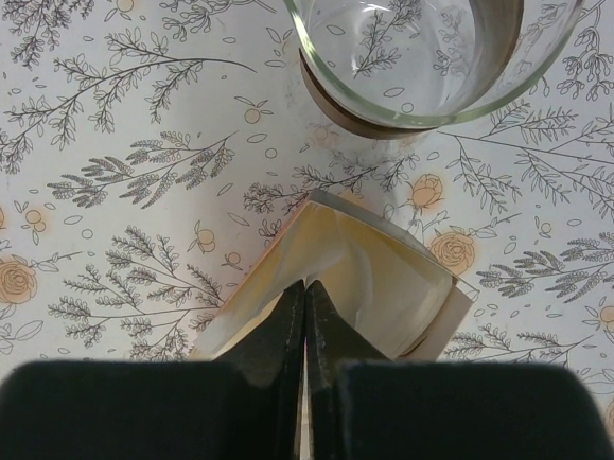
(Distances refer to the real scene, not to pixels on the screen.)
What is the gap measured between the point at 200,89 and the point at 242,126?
0.030 meters

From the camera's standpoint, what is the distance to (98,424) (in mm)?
30

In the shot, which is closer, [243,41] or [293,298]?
[293,298]

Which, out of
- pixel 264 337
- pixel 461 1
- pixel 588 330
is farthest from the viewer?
pixel 588 330

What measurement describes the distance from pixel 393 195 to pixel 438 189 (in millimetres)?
26

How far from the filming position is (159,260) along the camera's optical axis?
0.242 m

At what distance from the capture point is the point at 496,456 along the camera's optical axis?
0.093 ft

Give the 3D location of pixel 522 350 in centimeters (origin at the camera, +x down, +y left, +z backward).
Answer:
(7.3, -13.1, -24.9)

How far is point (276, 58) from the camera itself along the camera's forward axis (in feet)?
0.745

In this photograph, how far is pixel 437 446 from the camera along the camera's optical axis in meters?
0.029

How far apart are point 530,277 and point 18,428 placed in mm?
263

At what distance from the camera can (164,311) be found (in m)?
0.246

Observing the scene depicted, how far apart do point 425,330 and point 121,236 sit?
0.183m

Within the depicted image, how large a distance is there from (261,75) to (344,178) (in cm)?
7.2

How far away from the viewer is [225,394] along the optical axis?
3.2 cm

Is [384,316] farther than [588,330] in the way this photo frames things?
No

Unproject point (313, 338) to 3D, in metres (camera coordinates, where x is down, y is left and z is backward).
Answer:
(0.024, -0.001, -0.090)

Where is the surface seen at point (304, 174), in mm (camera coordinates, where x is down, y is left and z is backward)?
(-31, 1, -235)

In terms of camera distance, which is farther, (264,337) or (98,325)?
(98,325)

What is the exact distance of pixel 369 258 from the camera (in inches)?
5.60

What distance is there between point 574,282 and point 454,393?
0.849 feet

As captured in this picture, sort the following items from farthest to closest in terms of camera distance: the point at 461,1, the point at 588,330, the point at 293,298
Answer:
the point at 588,330
the point at 461,1
the point at 293,298

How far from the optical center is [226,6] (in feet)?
0.733
